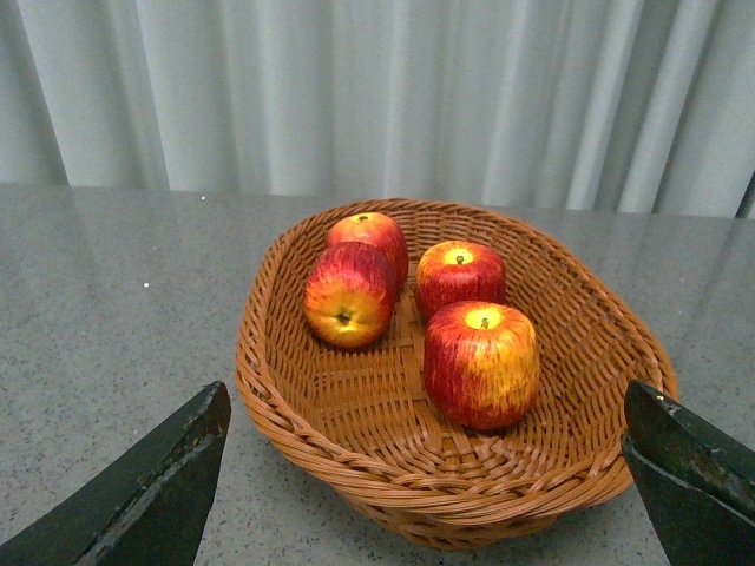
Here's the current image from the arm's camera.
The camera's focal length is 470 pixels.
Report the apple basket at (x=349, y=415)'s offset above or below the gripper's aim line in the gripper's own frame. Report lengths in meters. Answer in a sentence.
In the gripper's frame, the vertical correction needed to align with the apple basket at (x=349, y=415) is 0.140 meters down.
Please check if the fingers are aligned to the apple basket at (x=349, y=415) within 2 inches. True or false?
false
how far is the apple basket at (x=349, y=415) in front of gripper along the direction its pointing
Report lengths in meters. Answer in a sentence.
Along the tool axis, the apple basket at (x=349, y=415) sits beyond the tool tip by 0.132 meters.
